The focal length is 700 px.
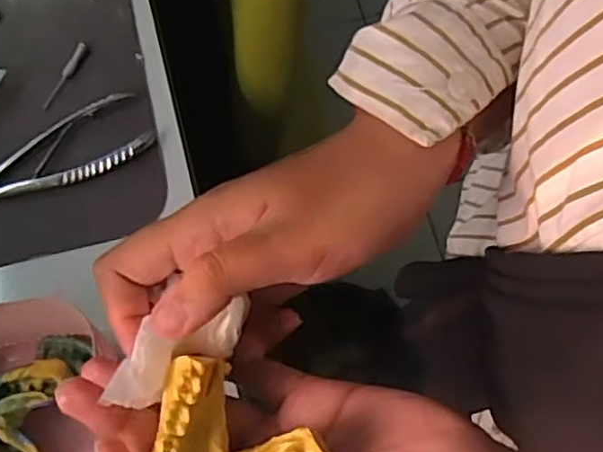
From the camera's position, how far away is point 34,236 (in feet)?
1.62

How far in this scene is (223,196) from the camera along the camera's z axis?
24.0cm

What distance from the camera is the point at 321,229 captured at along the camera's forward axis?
0.23 meters

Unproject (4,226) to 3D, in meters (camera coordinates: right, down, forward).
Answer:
(-0.214, 0.001, 0.495)

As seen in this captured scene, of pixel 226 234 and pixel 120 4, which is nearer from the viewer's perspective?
pixel 226 234

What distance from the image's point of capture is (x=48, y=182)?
1.638ft

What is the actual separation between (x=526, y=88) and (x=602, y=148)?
0.04 metres

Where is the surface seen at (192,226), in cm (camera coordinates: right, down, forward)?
(-3.7, 0.0, 23.7)

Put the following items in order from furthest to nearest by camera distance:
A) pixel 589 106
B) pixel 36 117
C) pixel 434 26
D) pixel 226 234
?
pixel 36 117, pixel 434 26, pixel 226 234, pixel 589 106

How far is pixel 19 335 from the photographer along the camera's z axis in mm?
449

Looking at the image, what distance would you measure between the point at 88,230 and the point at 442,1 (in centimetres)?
31.9

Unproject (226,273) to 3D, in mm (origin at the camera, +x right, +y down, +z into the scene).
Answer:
(-24, 15, 218)

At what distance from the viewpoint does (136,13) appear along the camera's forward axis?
56.1 centimetres

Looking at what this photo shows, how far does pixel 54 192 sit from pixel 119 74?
0.338 feet

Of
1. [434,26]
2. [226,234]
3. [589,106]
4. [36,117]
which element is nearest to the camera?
[589,106]

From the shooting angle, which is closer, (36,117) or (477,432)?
(477,432)

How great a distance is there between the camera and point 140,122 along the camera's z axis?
515 millimetres

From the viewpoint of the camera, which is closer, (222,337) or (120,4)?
(222,337)

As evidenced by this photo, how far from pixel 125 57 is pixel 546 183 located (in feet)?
1.28

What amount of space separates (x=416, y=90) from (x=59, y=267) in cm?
33.1

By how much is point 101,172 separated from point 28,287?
97mm

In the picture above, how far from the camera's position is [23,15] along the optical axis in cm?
55.7

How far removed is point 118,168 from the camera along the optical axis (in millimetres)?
507
